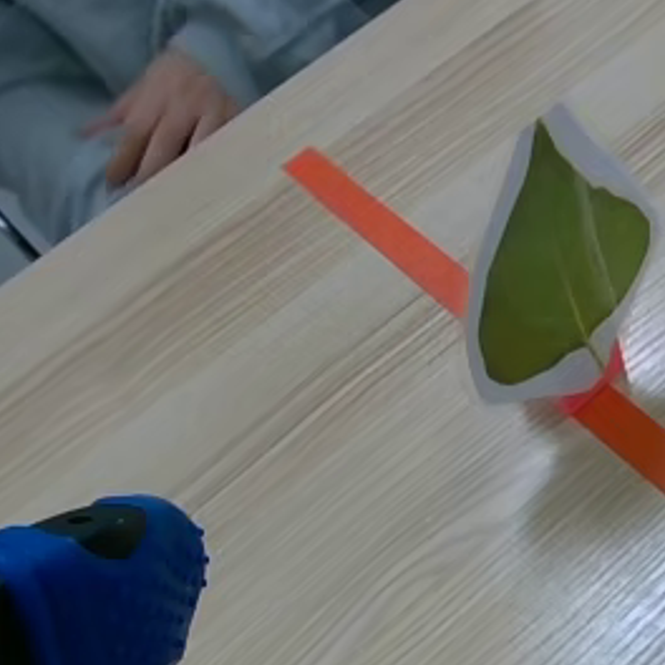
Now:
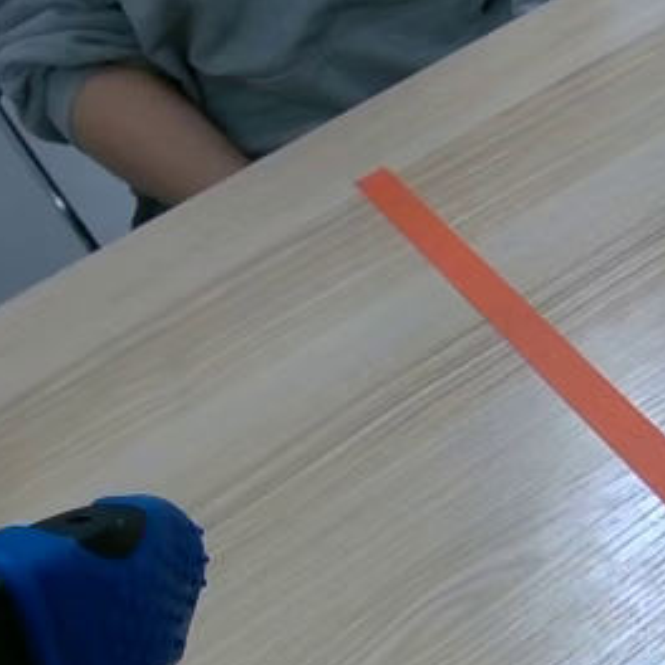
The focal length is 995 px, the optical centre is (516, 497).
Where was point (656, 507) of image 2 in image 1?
[609, 459]
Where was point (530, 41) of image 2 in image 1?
[444, 2]
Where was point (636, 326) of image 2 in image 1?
hidden
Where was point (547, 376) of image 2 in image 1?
hidden
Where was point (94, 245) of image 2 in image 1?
[34, 255]
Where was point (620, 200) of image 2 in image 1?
hidden
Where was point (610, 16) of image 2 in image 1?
out of view
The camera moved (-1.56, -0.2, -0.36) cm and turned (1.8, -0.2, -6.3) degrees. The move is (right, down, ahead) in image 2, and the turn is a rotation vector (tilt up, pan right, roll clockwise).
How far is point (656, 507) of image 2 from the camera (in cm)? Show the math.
Same point in image 1: (609, 459)
Lens distortion: small
With the camera's turn undone = (609, 459) rotated by (-1.8, 0.2, 6.3) degrees = (614, 501)
Disparity in x = 614 − 656 = -42 px
Pixels from centre = 614 − 516 = 98 px
Depth = (focal length × move right − pixels from centre × move ahead) ÷ disparity = (995 × (-1.56) − 98 × (-0.36)) ÷ (-42) = (-1552.2 − (-35.28)) ÷ (-42) = -1516.92 ÷ (-42) = 36.1 cm
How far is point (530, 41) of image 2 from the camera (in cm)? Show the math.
Same point in image 1: (444, 2)
Lens distortion: small
With the camera's turn undone = (444, 2) rotated by (-1.8, 0.2, 6.3) degrees = (501, 36)
Disparity in x = 501 − 530 = -29 px
Pixels from centre = 501 − 516 = -15 px
Depth = (focal length × move right − pixels from centre × move ahead) ÷ disparity = (995 × (-1.56) − (-15) × (-0.36)) ÷ (-29) = (-1552.2 − 5.4) ÷ (-29) = -1557.6 ÷ (-29) = 53.7 cm
